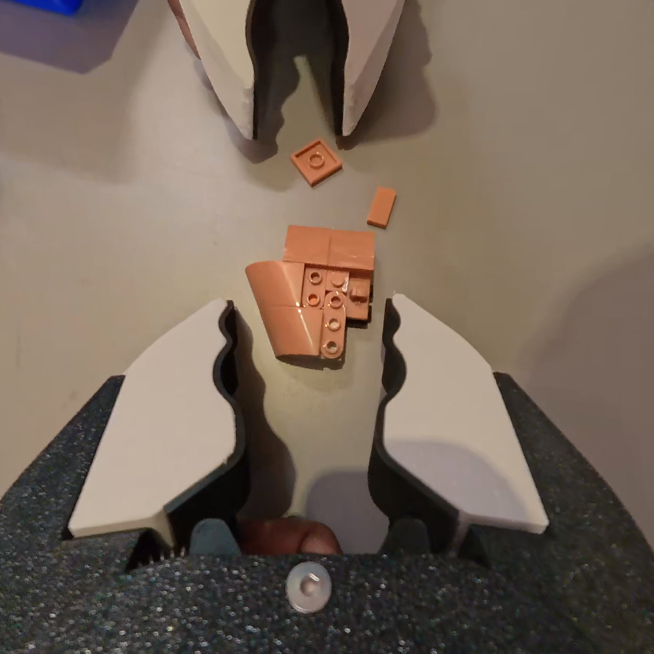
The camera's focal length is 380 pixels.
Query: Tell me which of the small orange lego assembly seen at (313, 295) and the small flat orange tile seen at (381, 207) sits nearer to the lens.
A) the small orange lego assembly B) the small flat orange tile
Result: A
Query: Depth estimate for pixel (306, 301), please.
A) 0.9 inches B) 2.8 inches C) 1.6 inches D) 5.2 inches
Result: D
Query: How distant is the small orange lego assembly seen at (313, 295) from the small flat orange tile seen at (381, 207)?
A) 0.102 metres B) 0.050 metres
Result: B
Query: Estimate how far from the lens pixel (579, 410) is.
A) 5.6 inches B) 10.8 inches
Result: A
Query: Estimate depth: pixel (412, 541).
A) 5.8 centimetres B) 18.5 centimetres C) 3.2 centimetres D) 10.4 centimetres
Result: A
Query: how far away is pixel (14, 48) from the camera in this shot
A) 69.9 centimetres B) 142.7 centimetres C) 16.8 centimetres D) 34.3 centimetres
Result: C
